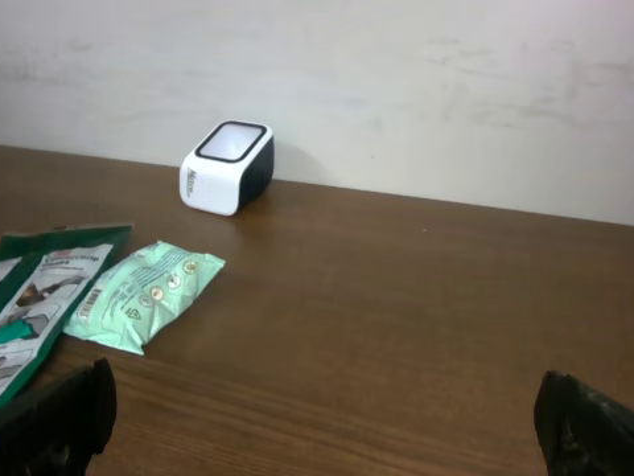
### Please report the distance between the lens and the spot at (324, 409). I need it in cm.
Approx. 29.8 centimeters.

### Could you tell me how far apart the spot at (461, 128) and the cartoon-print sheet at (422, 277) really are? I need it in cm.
Not in view.

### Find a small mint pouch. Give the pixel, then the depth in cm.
(148, 294), 33.5 centimeters

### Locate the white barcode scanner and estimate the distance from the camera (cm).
(227, 168), 52.5 centimeters

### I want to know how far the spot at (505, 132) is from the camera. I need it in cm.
Approx. 55.1 centimeters.

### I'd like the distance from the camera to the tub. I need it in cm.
Not in view.

